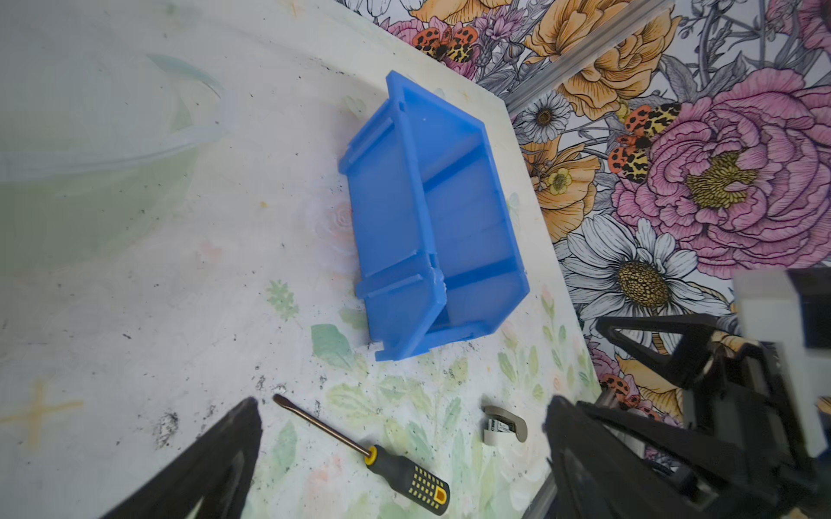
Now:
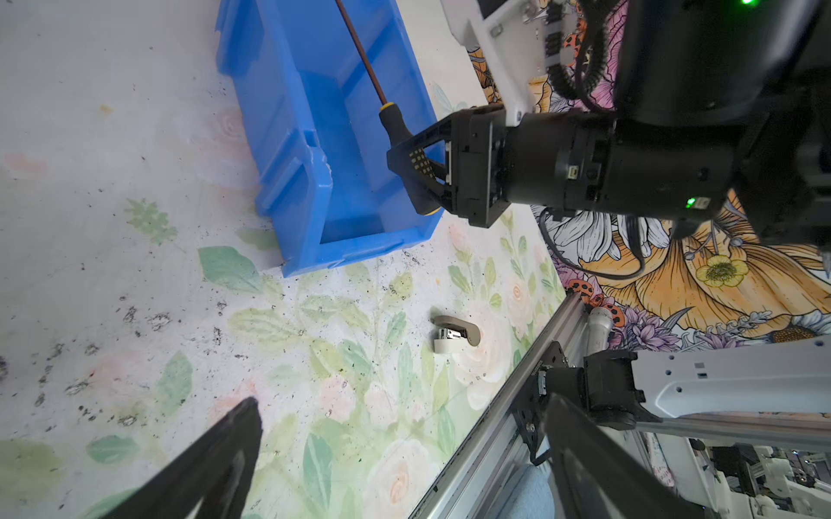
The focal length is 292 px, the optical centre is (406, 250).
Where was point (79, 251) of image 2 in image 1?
[234, 324]
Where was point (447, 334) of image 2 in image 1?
[497, 426]
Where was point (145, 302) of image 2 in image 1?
[271, 372]
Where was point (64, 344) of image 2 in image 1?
[215, 406]
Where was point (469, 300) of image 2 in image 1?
[515, 389]
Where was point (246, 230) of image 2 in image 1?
[346, 310]
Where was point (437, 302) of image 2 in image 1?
[487, 389]
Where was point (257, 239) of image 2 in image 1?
[353, 319]
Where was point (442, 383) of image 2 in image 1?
[489, 477]
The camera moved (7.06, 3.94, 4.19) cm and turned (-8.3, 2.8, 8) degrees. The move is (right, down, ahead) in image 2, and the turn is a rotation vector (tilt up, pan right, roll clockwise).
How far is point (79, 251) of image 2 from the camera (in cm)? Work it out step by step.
Match in image 1: (234, 324)
Lens distortion: small
Without the rotation = (234, 324) rotated by (8.3, -2.8, -8) degrees = (229, 306)
Disparity in x = 229 - 79 = 150 px
Pixels from centre = 229 - 406 = -177 px
Depth = (focal length × move right - pixels from centre × move ahead) / disparity = (292 × 7.06 - (-177) × 4.19) / 150 = (2061.52 - (-741.63)) / 150 = 2803.15 / 150 = 18.7 cm
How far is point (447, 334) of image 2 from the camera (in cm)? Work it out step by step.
Match in image 1: (497, 426)
Lens distortion: small, but non-square pixels can throw off triangulation
Estimated depth ≈ 35.5 cm
